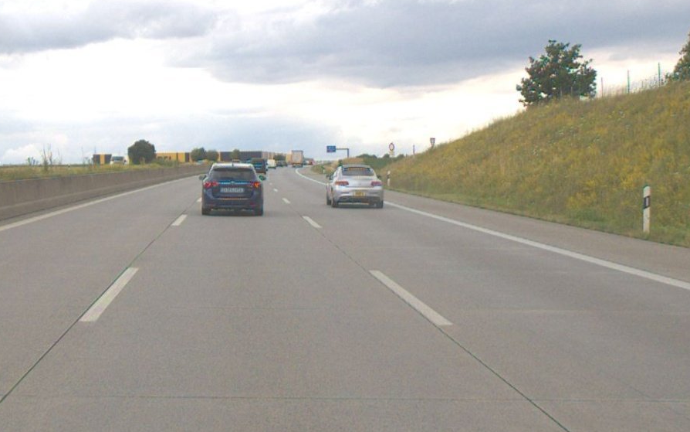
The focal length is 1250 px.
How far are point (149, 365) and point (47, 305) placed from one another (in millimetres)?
4021

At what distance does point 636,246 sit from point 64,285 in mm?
12594

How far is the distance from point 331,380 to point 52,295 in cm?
623

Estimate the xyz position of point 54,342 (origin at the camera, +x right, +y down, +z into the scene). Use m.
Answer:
(-2.45, 1.02, 10.43)

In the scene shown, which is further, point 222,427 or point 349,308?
point 349,308

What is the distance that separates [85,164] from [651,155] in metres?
22.4

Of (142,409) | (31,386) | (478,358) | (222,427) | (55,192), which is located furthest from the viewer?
(55,192)

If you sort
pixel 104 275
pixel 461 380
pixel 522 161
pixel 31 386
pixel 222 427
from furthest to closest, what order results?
pixel 522 161, pixel 104 275, pixel 461 380, pixel 31 386, pixel 222 427

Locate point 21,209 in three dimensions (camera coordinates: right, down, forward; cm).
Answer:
(-883, -16, 3362)

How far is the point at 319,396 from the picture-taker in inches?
332

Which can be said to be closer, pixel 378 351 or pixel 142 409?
pixel 142 409

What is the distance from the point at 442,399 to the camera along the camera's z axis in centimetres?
823

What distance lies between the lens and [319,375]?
29.7 ft

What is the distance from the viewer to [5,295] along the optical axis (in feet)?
46.0

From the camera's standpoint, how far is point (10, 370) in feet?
29.7

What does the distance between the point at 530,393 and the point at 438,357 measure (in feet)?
5.60

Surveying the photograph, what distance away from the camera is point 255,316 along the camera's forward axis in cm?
1251

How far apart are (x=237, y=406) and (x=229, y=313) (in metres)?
4.77

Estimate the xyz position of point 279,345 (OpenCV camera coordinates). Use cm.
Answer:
(-56, 104, 1050)

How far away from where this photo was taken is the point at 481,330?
466 inches

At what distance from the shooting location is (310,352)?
10230 millimetres

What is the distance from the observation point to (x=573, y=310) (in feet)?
44.1

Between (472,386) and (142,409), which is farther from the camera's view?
(472,386)
